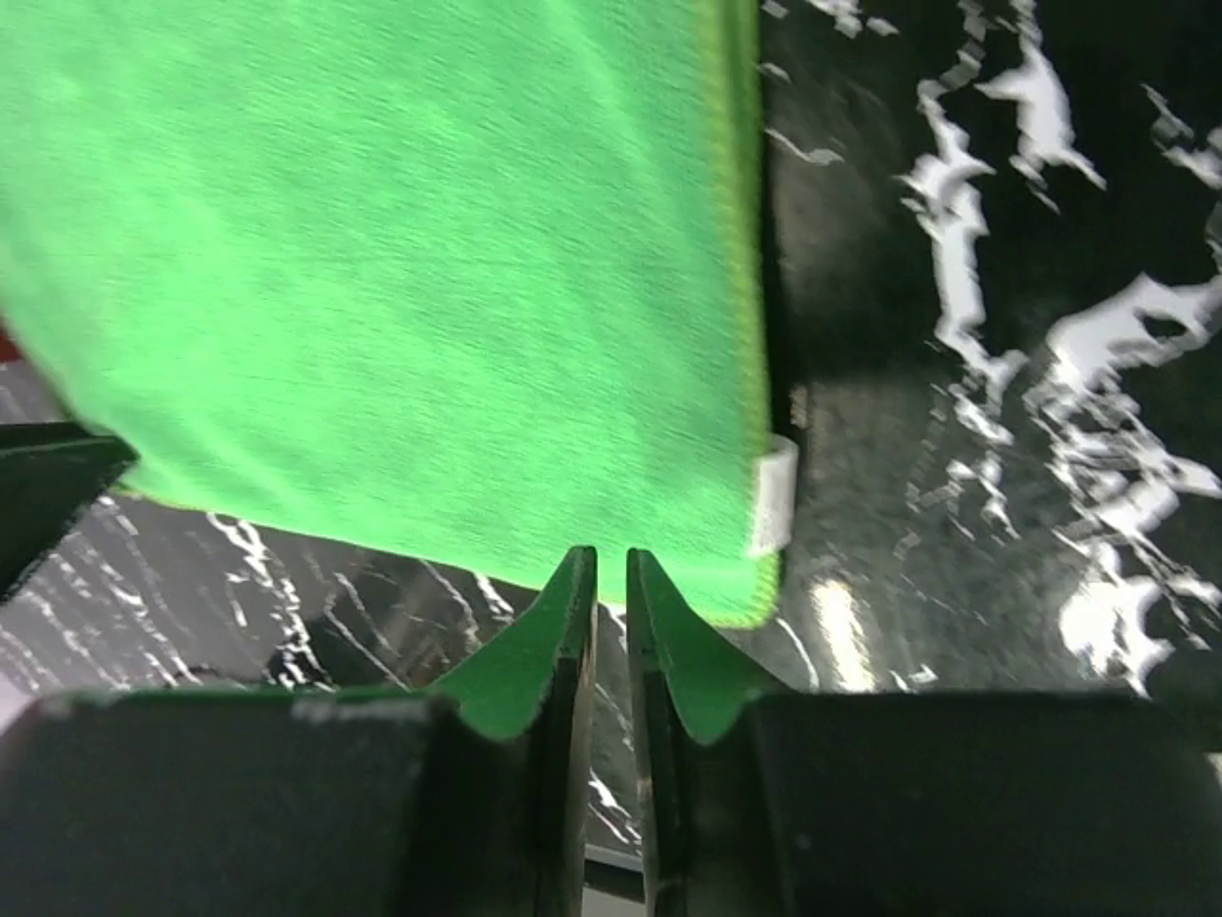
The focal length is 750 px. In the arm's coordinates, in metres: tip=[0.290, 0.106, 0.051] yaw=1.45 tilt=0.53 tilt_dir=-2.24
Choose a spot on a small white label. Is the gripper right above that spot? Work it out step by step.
Small white label: pixel (770, 491)
Where the gripper would land: (679, 470)
Offset right in the picture ≈ 0.021 m
Offset up in the picture ≈ 0.000 m
Picture right, in the arm's axes = (cos(yaw), sin(yaw)) = (cos(1.45), sin(1.45)) = (0.121, 0.993)
Picture up, in the arm's axes = (-sin(yaw), cos(yaw)) = (-0.993, 0.121)
Move = offset right × picture right + offset up × picture up = 0.021 × (0.121, 0.993) + 0.000 × (-0.993, 0.121) = (0.003, 0.021) m
Target = tip + move = (0.290, 0.106) + (0.003, 0.021) = (0.293, 0.127) m
Distance to move = √(0.003² + 0.021²) = 0.021 m
Lined up (within 0.02 m)? 0.021 ≥ 0.02, so no
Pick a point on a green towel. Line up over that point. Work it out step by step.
Green towel: pixel (382, 268)
Where the gripper would land: (679, 470)
Offset right in the picture ≈ -0.078 m
Offset up in the picture ≈ 0.039 m
Picture right, in the arm's axes = (cos(yaw), sin(yaw)) = (cos(1.45), sin(1.45)) = (0.121, 0.993)
Picture up, in the arm's axes = (-sin(yaw), cos(yaw)) = (-0.993, 0.121)
Move = offset right × picture right + offset up × picture up = -0.078 × (0.121, 0.993) + 0.039 × (-0.993, 0.121) = (-0.048, -0.073) m
Target = tip + move = (0.290, 0.106) + (-0.048, -0.073) = (0.242, 0.033) m
Distance to move = √((-0.048)² + (-0.073)²) = 0.087 m
Lined up to begin with (within 0.02 m)? 0.087 ≥ 0.02, so no
